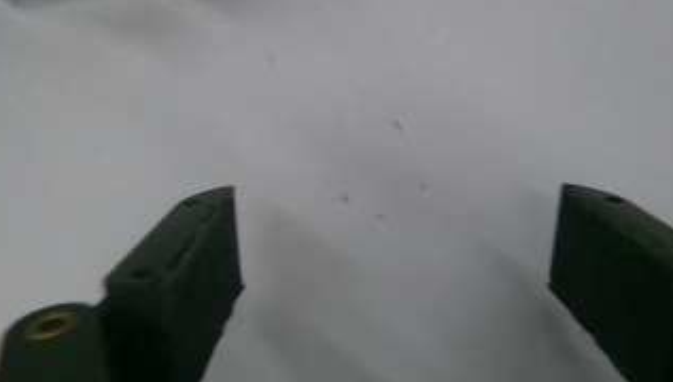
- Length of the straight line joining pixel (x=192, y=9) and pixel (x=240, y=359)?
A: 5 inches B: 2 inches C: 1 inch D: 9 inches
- A
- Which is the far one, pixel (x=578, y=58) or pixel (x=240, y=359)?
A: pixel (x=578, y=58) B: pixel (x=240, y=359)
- A
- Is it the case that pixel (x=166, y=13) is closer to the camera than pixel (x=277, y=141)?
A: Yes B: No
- B
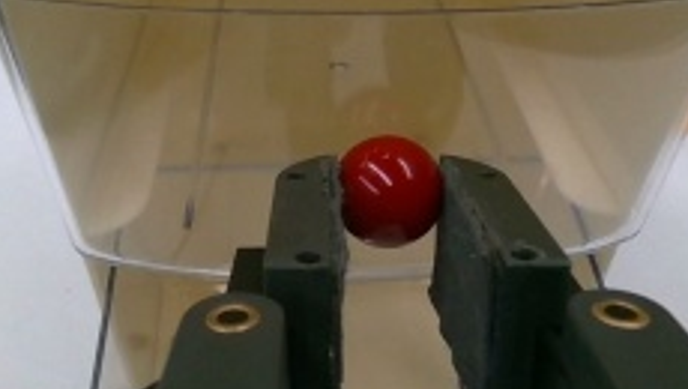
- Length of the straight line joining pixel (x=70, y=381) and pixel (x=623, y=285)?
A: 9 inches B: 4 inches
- A
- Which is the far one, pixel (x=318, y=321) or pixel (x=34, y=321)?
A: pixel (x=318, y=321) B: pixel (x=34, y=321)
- B
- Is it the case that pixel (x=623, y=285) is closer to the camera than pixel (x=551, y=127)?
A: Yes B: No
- B
